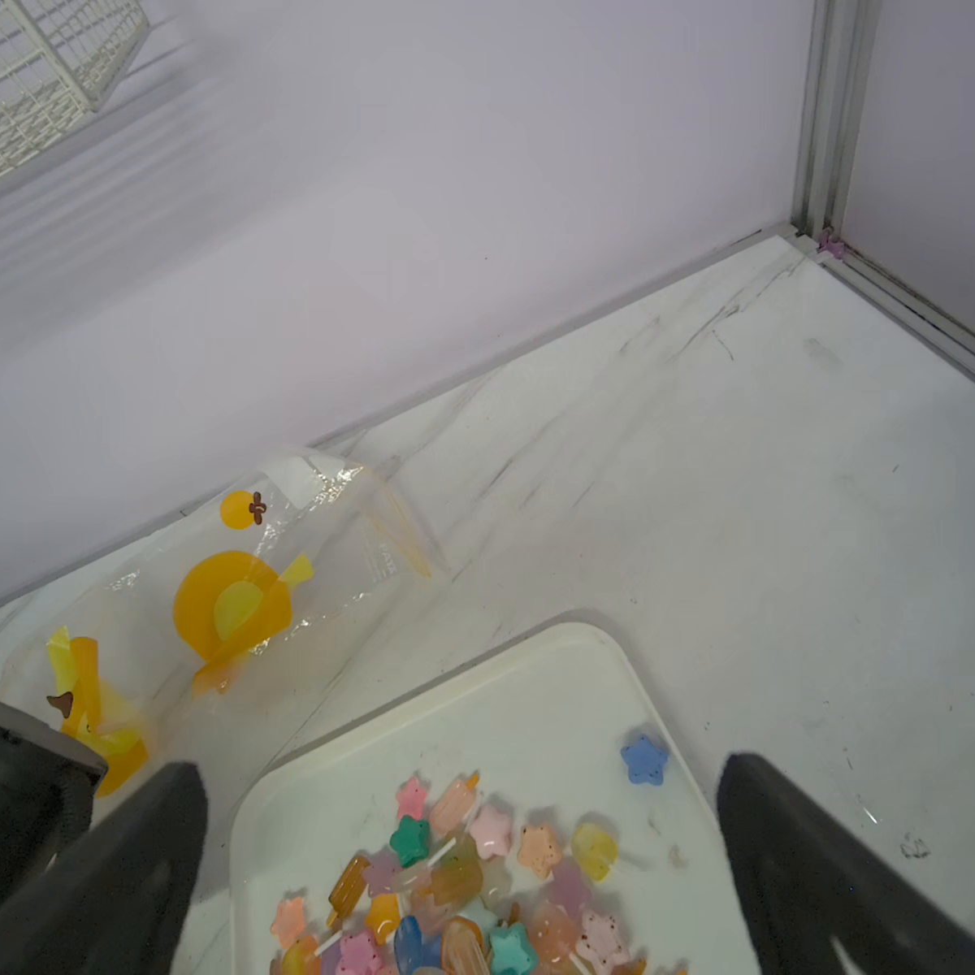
(1) Left or right of the claw is the printed bag at (233, 606)?
Solution: The printed bag at (233, 606)? left.
(2) Would a 43 cm advance of the TCP along its approach vector fall short of the printed bag at (233, 606)? (yes/no)
Solution: No
